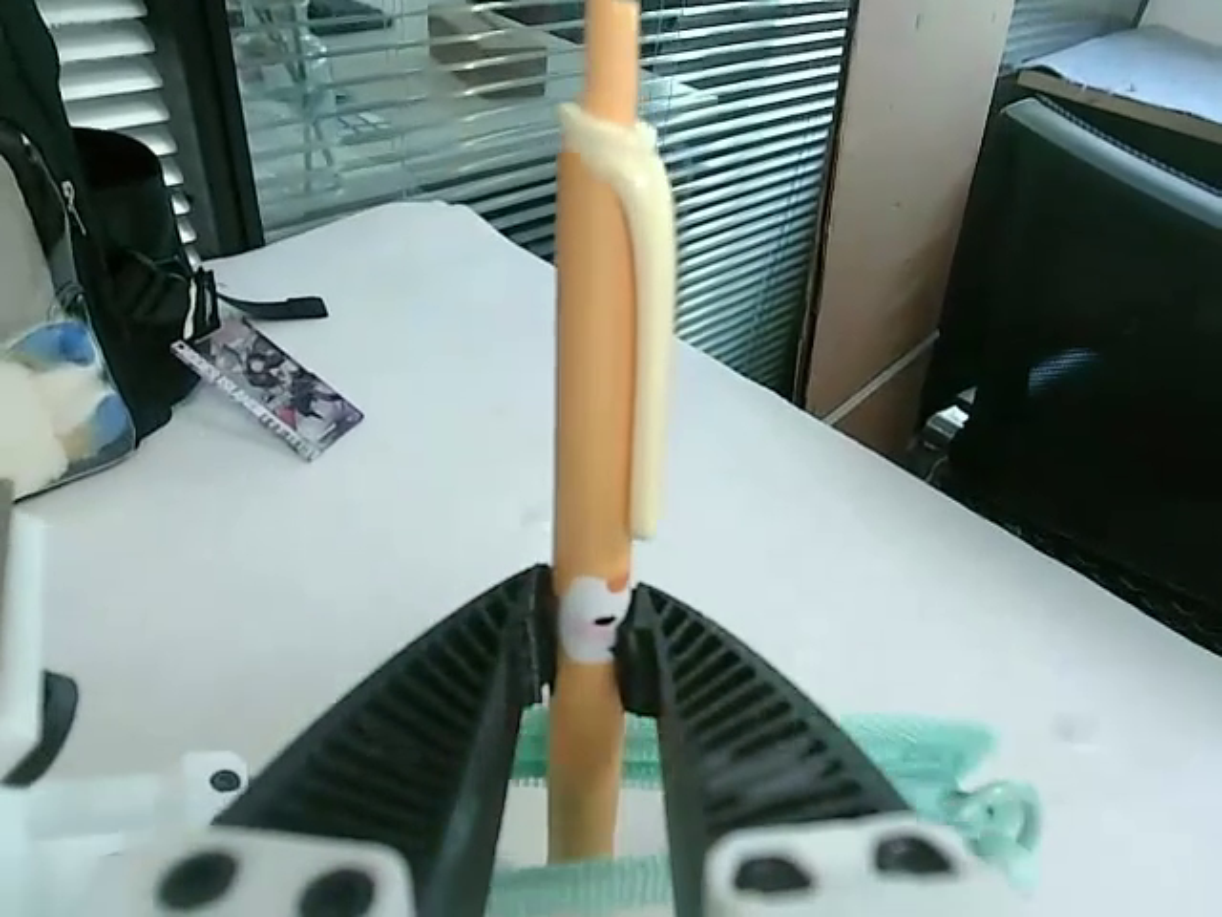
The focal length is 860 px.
The longest visible dimension of the printed card is 9.4 centimetres.
Of the dark bag and the orange pen, the camera is farther from the dark bag.
